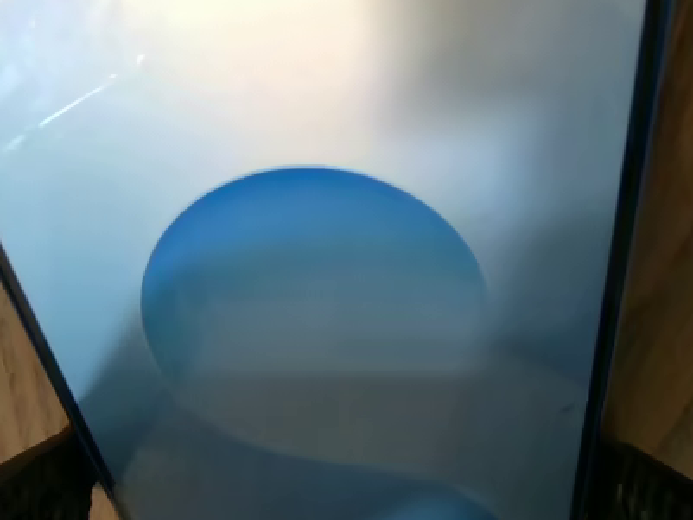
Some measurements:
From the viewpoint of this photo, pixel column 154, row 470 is 0.087 m away.
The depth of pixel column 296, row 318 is 0.073 m.
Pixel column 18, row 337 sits 0.083 m from the camera.
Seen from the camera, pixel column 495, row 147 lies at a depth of 0.061 m.
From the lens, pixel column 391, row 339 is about 0.074 m away.
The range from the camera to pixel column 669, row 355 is 0.084 m.
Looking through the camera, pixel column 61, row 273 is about 0.070 m away.
